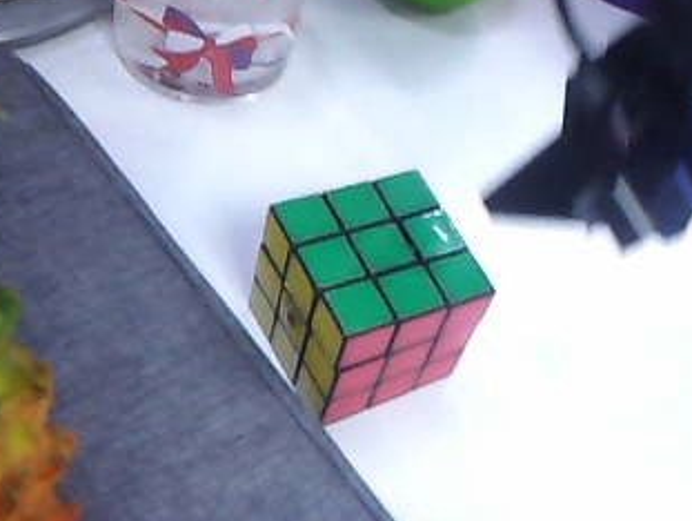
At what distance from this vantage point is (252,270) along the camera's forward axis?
1.268ft

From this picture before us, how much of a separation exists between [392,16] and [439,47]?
2.9 centimetres

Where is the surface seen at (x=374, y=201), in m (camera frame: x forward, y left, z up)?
(0.342, -0.010, 0.020)

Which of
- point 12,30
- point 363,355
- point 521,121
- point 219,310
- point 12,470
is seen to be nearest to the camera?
point 12,470

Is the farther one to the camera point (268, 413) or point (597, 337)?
point (597, 337)

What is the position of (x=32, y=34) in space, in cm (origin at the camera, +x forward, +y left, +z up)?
(42.7, 12.5, 9.1)

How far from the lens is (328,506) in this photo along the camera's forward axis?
31.2 cm

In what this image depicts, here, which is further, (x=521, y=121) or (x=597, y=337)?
(x=521, y=121)

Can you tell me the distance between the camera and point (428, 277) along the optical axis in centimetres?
32.7

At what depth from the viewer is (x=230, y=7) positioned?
394mm

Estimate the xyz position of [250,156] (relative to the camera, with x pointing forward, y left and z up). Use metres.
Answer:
(0.422, 0.039, 0.043)

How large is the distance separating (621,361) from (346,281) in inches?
5.35

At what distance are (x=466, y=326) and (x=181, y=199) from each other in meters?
0.128

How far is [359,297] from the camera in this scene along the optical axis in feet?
1.039

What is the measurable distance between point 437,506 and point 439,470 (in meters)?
0.013

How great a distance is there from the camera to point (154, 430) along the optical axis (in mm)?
315

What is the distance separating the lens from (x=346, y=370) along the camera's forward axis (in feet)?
1.061

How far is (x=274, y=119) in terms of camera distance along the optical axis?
0.438 m

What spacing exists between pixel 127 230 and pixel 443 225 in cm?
10.9

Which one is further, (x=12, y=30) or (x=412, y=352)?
(x=12, y=30)

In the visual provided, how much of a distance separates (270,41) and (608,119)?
179 millimetres

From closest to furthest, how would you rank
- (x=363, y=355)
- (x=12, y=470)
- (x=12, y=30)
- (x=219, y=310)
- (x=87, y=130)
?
(x=12, y=470) < (x=363, y=355) < (x=219, y=310) < (x=87, y=130) < (x=12, y=30)

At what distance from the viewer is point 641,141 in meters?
0.265
